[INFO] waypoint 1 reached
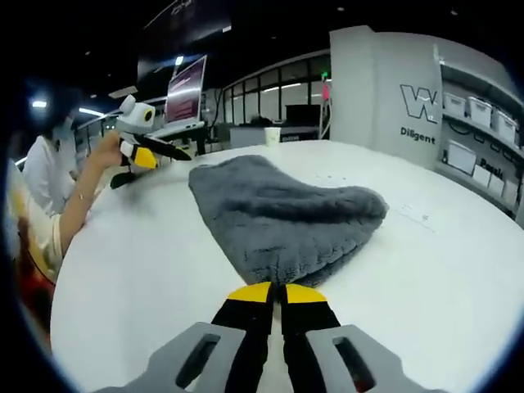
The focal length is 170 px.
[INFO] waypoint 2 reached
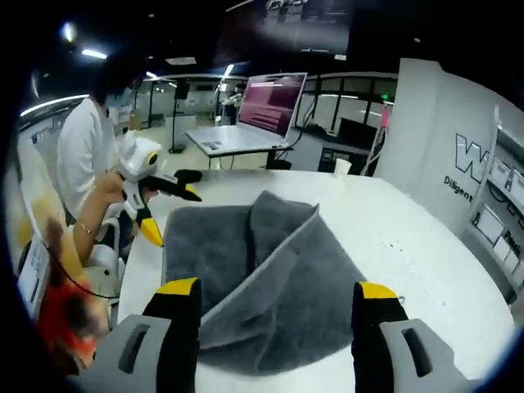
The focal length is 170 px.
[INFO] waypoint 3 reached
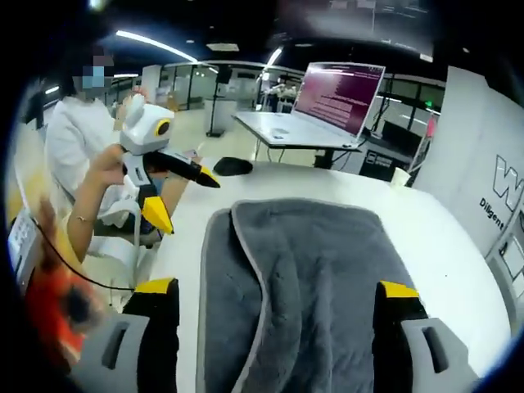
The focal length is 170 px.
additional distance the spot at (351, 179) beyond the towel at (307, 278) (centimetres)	32.8
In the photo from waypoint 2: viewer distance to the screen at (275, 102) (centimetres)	51.7
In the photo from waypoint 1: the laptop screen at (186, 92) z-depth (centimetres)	47.5
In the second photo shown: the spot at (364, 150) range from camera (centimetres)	226.4
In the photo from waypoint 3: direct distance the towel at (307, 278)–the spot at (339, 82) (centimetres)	53.0
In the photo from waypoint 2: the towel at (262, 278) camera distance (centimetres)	24.8
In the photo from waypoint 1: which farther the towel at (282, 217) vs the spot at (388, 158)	spot at (388, 158)
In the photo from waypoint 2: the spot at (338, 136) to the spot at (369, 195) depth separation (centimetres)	195.3
